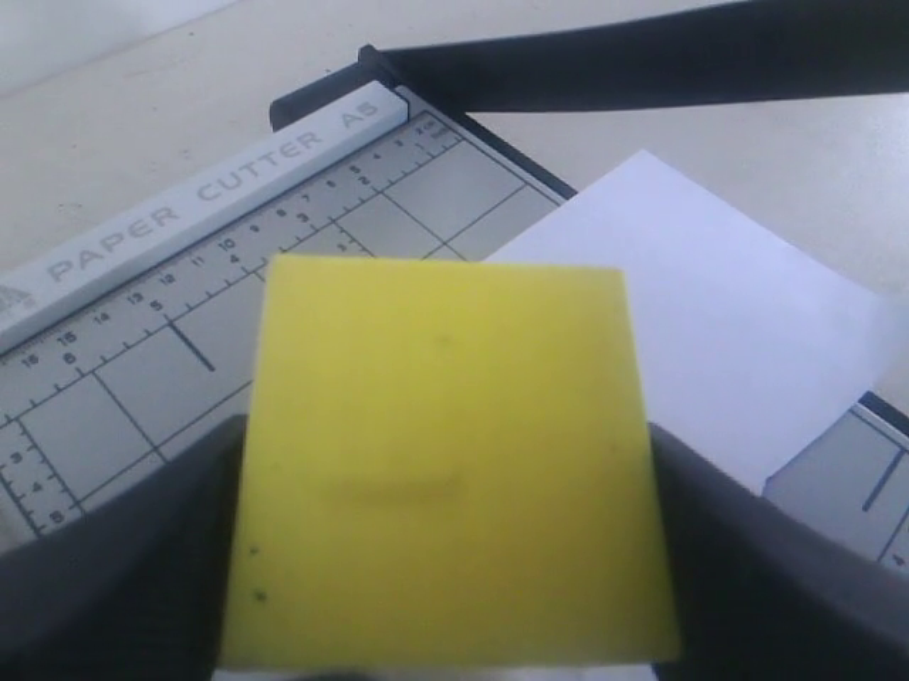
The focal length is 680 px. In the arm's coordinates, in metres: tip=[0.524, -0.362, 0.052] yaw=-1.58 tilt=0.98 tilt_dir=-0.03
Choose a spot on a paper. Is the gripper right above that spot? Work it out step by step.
Paper: pixel (759, 344)
Spot straight below the gripper: (443, 469)
Offset right in the picture: about 0.093 m
Offset up in the picture: about 0.061 m
Picture right, in the arm's axes = (cos(yaw), sin(yaw)) = (cos(-1.58), sin(-1.58)) = (-0.009, -1.000)
Picture up, in the arm's axes = (-sin(yaw), cos(yaw)) = (1.000, -0.009)
Move = offset right * picture right + offset up * picture up = 0.093 * (-0.009, -1.000) + 0.061 * (1.000, -0.009) = (0.060, -0.094) m
New position = tip + move = (0.524, -0.362) + (0.060, -0.094) = (0.584, -0.456) m
Distance to move = sqrt(0.060^2 + (-0.094)^2) = 0.112 m
Lined up (within 0.02 m)? 0.112 >= 0.02, so no
